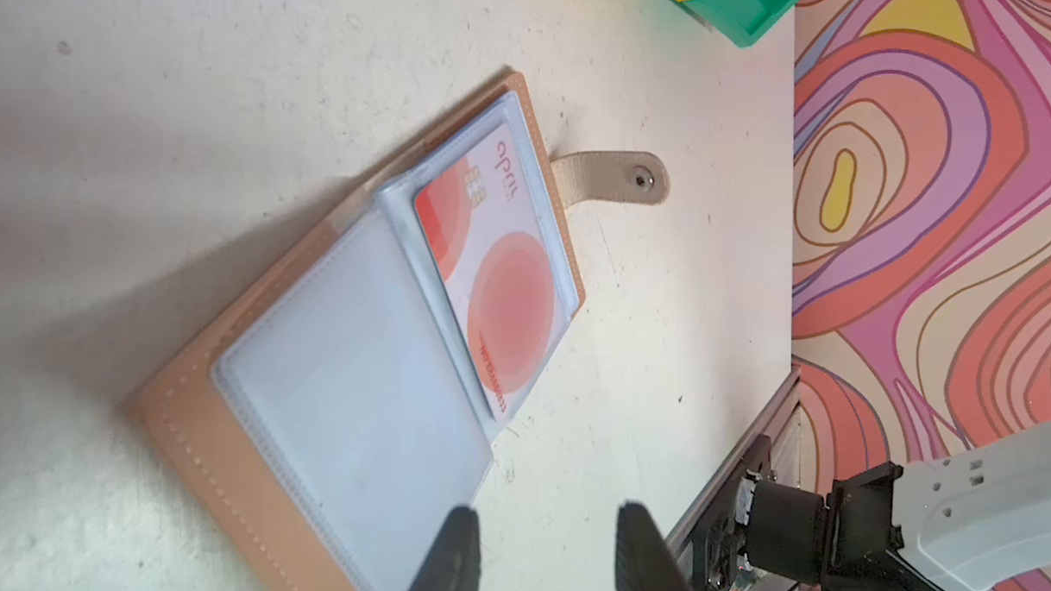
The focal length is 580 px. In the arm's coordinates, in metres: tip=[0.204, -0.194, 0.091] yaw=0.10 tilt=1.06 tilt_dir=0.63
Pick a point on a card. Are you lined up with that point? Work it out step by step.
Card: pixel (476, 210)
Going straight down, the gripper lands at: (289, 454)
Error right in the picture ≈ 0.070 m
Error up in the picture ≈ 0.051 m
Picture right, in the arm's axes = (cos(yaw), sin(yaw)) = (cos(0.10), sin(0.10)) = (0.995, 0.100)
Picture up, in the arm's axes = (-sin(yaw), cos(yaw)) = (-0.100, 0.995)
Move = error right × picture right + error up × picture up = 0.070 × (0.995, 0.100) + 0.051 × (-0.100, 0.995) = (0.065, 0.058) m
Target = tip + move = (0.204, -0.194) + (0.065, 0.058) = (0.269, -0.136) m
Distance to move = √(0.065² + 0.058²) = 0.087 m
Lined up (within 0.02 m)? 0.087 ≥ 0.02, so no
